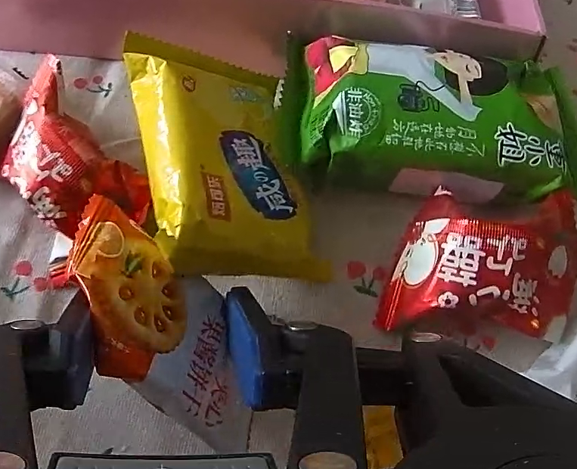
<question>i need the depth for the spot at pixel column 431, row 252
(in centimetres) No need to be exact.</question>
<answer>approx. 17 cm</answer>
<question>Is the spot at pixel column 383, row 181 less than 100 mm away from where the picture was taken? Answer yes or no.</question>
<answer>no</answer>
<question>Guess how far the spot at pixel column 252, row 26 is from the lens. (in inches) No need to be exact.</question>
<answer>approx. 8 in</answer>
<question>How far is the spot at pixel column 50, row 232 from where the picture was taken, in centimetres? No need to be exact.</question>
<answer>approx. 19 cm</answer>
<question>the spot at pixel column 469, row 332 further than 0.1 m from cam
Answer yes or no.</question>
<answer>yes</answer>
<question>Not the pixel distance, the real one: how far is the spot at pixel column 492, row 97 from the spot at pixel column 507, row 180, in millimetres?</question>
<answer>approx. 28 mm</answer>
